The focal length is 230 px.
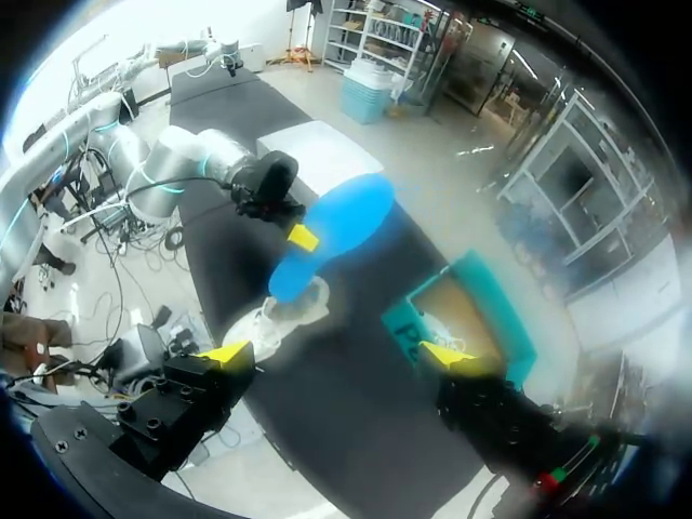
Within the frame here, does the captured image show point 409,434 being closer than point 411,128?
Yes

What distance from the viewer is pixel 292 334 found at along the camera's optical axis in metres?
0.526

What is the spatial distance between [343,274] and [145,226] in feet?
5.798

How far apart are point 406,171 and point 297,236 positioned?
213.9 centimetres

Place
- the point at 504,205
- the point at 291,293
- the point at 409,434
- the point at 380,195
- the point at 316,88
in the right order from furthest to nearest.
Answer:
the point at 316,88, the point at 504,205, the point at 409,434, the point at 291,293, the point at 380,195

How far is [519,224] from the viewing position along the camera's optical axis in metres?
1.759

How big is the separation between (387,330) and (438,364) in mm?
514

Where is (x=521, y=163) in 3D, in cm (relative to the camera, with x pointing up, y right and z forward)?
(114.7, 213.2, 183.6)

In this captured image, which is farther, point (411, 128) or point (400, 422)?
point (411, 128)

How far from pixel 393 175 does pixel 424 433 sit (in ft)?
6.794

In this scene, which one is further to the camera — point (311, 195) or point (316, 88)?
point (316, 88)

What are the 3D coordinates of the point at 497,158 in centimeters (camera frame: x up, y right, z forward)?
(172.8, 264.9, 283.2)

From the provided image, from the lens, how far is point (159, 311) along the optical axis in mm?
1113

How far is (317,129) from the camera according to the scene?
2.496ft

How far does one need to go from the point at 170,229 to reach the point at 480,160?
12.349 ft

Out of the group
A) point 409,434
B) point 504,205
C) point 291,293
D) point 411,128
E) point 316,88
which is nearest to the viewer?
point 291,293

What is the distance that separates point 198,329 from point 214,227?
740mm

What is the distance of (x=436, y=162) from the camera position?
230.2 cm

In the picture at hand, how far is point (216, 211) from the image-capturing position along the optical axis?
2.120 feet

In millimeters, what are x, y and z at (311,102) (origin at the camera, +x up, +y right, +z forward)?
(2185, -369, 2552)

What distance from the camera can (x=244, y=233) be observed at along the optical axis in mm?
627

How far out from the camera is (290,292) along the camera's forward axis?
367 millimetres

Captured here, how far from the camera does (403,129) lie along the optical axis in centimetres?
253.6
